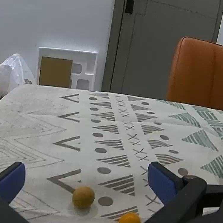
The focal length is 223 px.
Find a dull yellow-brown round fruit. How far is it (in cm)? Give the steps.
Position in the image: (83, 197)
Edges: (72, 197), (94, 197)
Apparent size = 94 - 72 = 22 px
Physical size: about 2.5 cm
Distance from the camera = focal length * physical size / apparent size = 223 * 2.5 / 22 = 25.3 cm
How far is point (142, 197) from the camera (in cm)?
26.8
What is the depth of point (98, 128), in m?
0.40
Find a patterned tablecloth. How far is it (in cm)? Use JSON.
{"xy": [36, 128], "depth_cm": 37.4}
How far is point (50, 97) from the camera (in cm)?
48.6
